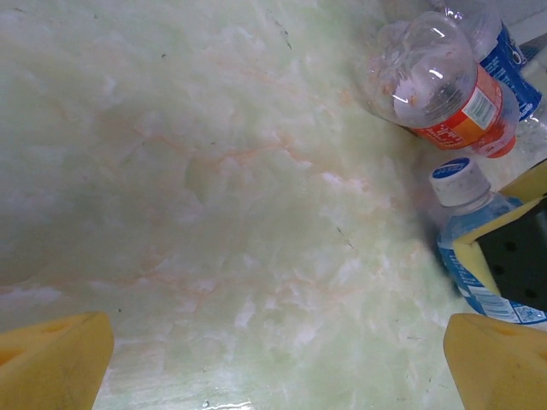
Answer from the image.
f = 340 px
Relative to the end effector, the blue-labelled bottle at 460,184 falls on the right.
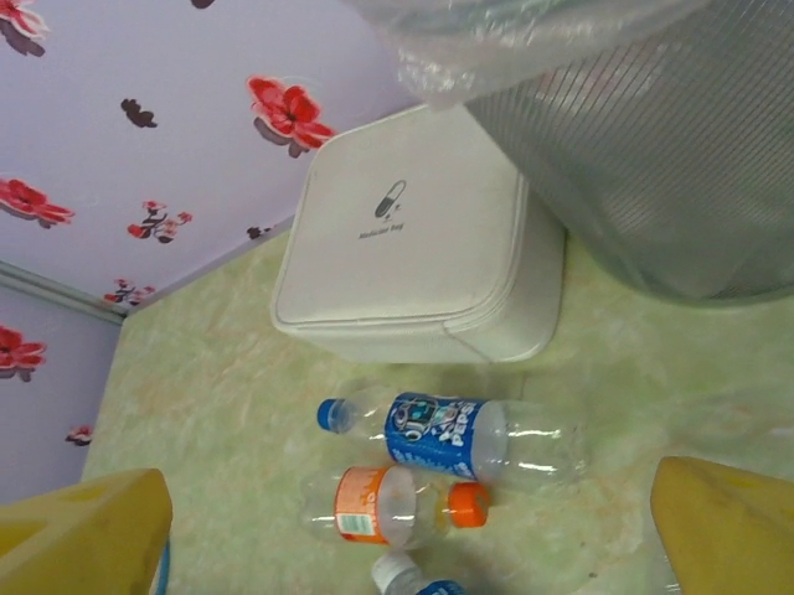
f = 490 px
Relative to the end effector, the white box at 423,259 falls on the right.
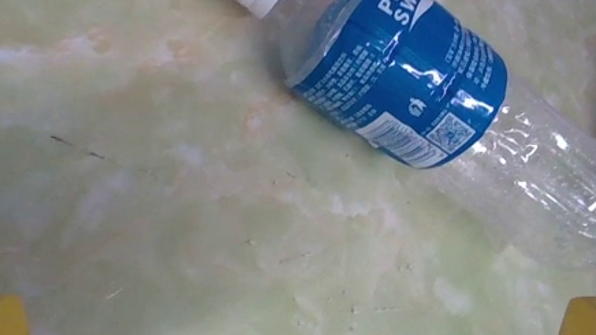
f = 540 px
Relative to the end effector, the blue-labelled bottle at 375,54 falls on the right.
